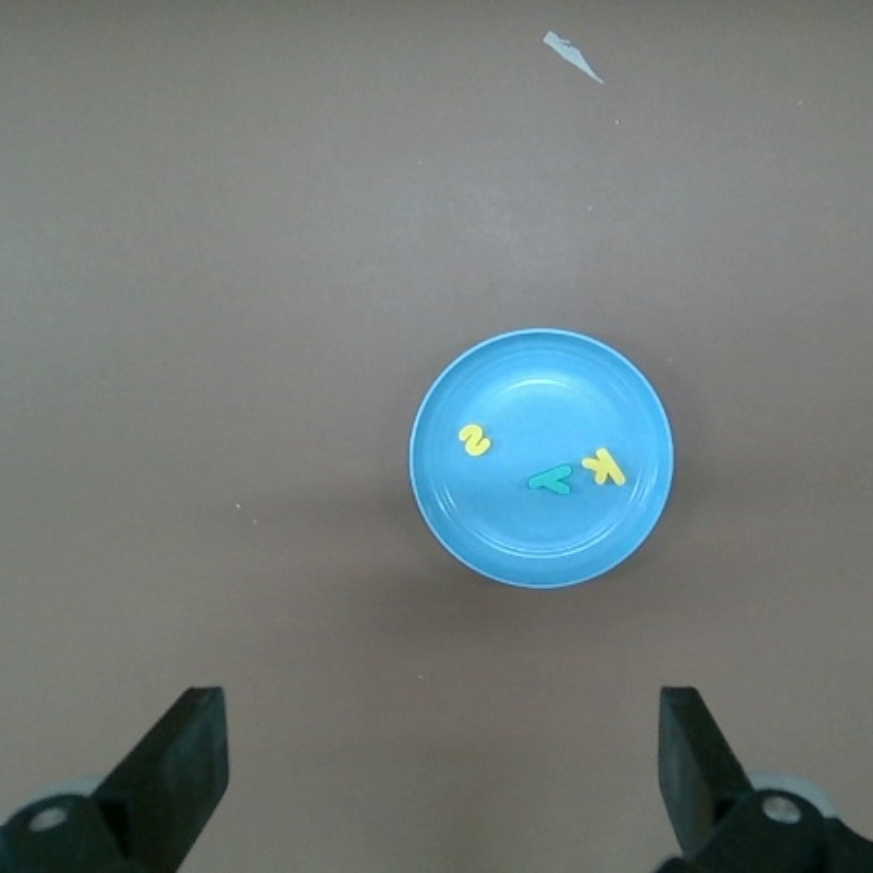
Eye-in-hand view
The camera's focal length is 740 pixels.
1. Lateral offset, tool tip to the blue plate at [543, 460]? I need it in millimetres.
50 right
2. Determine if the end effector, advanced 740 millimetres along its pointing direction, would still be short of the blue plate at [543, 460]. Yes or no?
no
